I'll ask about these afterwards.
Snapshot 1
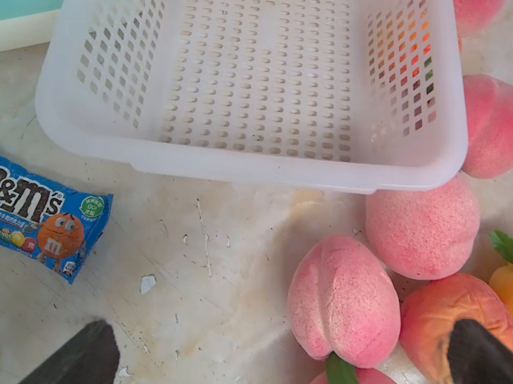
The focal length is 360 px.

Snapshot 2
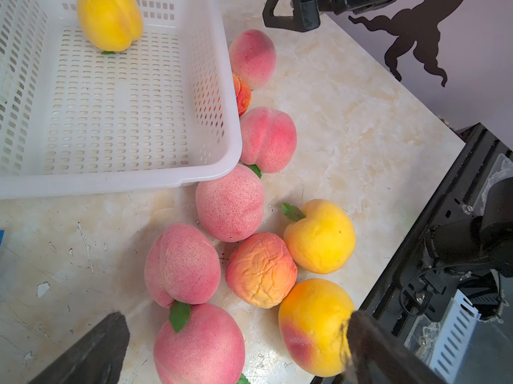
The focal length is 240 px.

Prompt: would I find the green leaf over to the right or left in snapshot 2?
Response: left

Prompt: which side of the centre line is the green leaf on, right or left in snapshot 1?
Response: right

